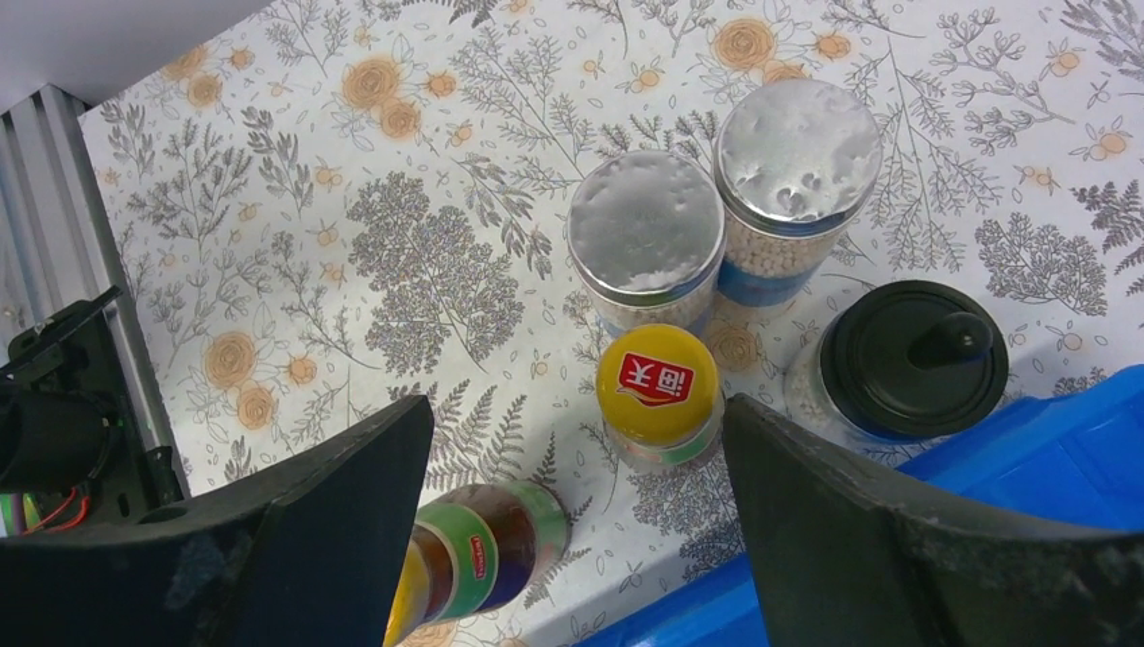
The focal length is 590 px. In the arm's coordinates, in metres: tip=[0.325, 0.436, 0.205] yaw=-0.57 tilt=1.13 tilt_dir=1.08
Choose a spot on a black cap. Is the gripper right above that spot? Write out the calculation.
Black cap: at (915, 357)
Where the gripper would land: (633, 444)
Gap right in the image ~ 0.114 m
Gap up in the image ~ 0.023 m
Image right, in the arm's axes = (cos(yaw), sin(yaw)) = (cos(-0.57), sin(-0.57)) = (0.842, -0.540)
Image up, in the arm's axes = (-sin(yaw), cos(yaw)) = (0.540, 0.842)
Move = gap right * image right + gap up * image up = 0.114 * (0.842, -0.540) + 0.023 * (0.540, 0.842) = (0.108, -0.042) m
Goal = tip + move = (0.325, 0.436) + (0.108, -0.042) = (0.433, 0.394) m
Distance to move = sqrt(0.108**2 + (-0.042)**2) = 0.116 m
Lined up (within 0.02 m)? 0.116 >= 0.02, so no
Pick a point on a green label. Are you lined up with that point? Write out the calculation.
Green label: at (459, 526)
Where the gripper would land: (633, 444)
Gap right in the image ~ -0.051 m
Gap up in the image ~ -0.036 m
Image right, in the arm's axes = (cos(yaw), sin(yaw)) = (cos(-0.57), sin(-0.57)) = (0.842, -0.540)
Image up, in the arm's axes = (-sin(yaw), cos(yaw)) = (0.540, 0.842)
Move = gap right * image right + gap up * image up = -0.051 * (0.842, -0.540) + (-0.036) * (0.540, 0.842) = (-0.062, -0.003) m
Goal = tip + move = (0.325, 0.436) + (-0.062, -0.003) = (0.263, 0.433) m
Distance to move = sqrt((-0.062)**2 + (-0.003)**2) = 0.062 m
Lined up (within 0.02 m)? 0.062 >= 0.02, so no
